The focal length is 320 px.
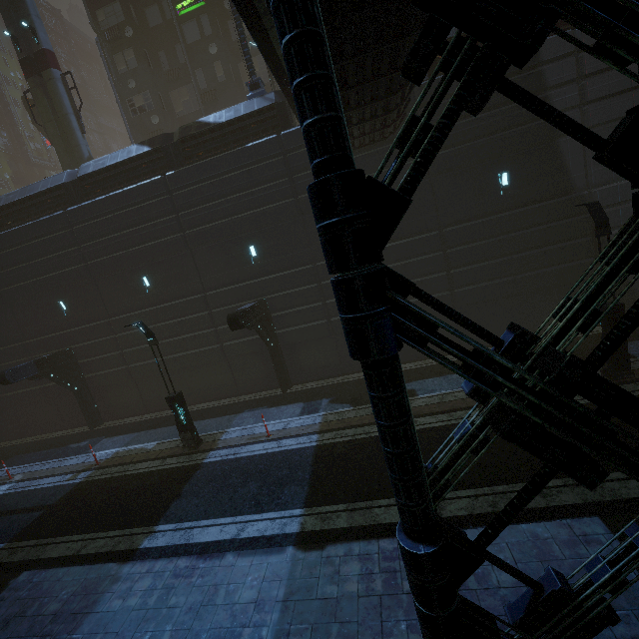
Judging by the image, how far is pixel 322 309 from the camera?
15891 mm

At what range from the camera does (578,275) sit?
1395 cm

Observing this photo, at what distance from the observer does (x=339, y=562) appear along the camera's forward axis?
265 inches

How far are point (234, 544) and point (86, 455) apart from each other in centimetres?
1186

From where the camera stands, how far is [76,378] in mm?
18266

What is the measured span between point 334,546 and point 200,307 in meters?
13.0

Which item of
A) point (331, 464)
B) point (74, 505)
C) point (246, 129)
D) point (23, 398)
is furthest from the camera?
point (23, 398)

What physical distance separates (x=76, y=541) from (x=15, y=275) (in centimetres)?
1571

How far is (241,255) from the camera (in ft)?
52.6

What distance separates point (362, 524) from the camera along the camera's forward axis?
7488 mm

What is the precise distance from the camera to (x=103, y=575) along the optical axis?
805 centimetres

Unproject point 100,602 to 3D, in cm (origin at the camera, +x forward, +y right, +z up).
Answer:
(732, -502, -648)

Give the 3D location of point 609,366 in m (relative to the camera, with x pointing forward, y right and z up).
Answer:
(10.20, 9.26, -1.51)

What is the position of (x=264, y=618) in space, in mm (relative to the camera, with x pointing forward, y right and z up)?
(6043, -1048, -5656)

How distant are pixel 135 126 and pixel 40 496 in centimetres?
2531

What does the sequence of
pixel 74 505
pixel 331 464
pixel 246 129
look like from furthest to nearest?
pixel 246 129 → pixel 74 505 → pixel 331 464

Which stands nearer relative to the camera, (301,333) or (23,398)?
(301,333)

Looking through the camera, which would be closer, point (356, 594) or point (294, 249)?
point (356, 594)

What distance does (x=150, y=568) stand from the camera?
788 centimetres

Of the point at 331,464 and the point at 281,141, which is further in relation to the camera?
the point at 281,141

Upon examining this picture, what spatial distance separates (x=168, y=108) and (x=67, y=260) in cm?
1592

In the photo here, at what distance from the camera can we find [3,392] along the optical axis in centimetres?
1998

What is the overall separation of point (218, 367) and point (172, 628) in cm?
1216
